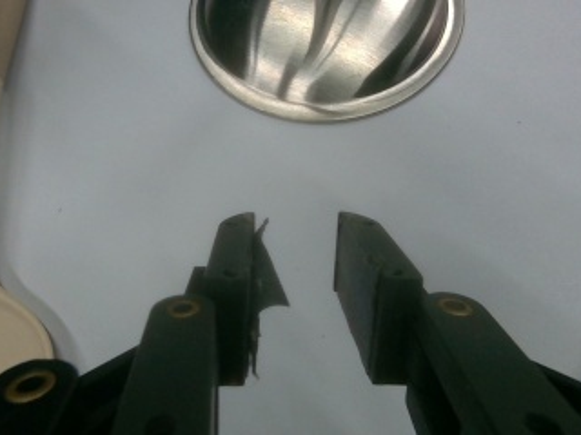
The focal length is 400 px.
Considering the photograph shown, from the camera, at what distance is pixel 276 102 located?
200mm

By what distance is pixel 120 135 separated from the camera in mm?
199

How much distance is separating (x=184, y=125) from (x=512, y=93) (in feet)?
0.539

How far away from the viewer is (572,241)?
17.9cm

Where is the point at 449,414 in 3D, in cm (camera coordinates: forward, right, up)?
(6.1, 2.4, -3.0)

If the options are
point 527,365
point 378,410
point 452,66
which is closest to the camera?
point 527,365

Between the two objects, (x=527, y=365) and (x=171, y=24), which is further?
(x=171, y=24)

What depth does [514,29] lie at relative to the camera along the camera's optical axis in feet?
0.698

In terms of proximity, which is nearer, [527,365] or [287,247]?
[527,365]

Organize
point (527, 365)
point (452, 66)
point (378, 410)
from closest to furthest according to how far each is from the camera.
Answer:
point (527, 365) → point (378, 410) → point (452, 66)

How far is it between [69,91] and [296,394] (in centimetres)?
19.4

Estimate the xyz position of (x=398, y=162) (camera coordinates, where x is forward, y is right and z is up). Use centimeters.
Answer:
(19.2, 5.1, 2.6)

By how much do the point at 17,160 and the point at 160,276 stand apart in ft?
0.337

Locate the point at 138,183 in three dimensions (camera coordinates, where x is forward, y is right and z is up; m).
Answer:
(0.190, -0.075, 0.017)

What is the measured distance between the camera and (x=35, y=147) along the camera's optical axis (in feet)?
0.647

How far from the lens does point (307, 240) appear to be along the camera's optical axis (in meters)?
0.181

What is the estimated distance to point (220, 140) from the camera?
0.646 feet

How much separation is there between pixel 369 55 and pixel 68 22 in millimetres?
174

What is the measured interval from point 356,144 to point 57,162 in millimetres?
153

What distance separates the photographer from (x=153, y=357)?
5.6 cm

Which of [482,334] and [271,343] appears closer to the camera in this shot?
[482,334]

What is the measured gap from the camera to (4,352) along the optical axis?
0.167 metres

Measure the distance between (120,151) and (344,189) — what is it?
114 millimetres
